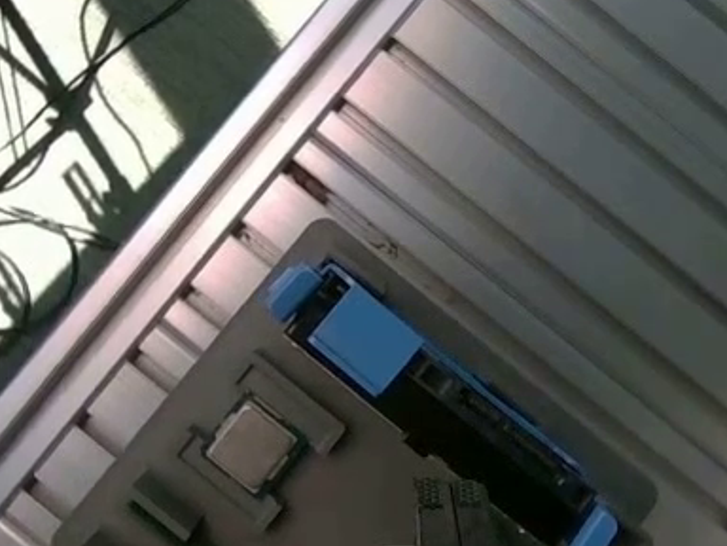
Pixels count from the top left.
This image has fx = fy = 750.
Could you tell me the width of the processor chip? 3.4 cm
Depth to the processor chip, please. 34.8 cm
